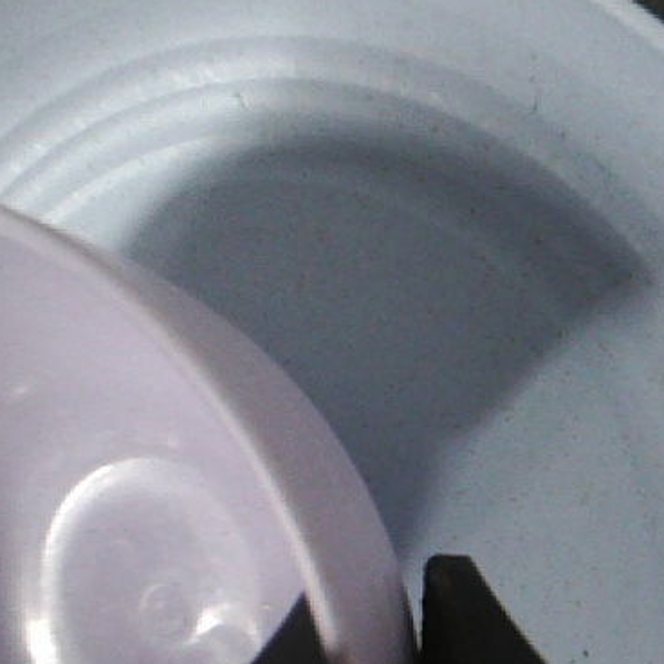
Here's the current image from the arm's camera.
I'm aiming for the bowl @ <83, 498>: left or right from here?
Should be left.
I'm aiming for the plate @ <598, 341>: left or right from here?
Should be right.
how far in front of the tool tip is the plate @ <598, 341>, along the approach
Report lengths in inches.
Approximately 1.3 inches.
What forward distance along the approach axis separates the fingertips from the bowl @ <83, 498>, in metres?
Estimated 0.044 metres.
